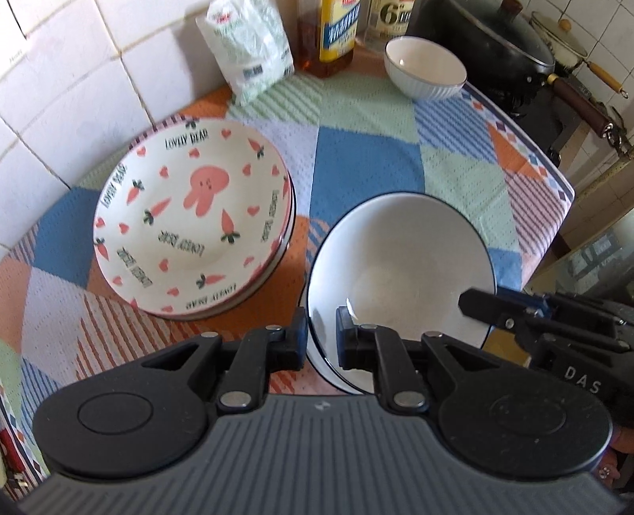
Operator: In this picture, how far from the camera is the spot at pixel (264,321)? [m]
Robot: 0.253 meters.
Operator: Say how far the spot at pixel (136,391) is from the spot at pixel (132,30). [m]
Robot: 0.333 meters.
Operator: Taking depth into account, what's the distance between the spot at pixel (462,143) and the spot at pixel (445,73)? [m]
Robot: 0.111 meters.
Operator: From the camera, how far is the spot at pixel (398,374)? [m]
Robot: 0.070 meters.
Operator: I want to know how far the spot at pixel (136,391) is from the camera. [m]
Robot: 0.056 meters.
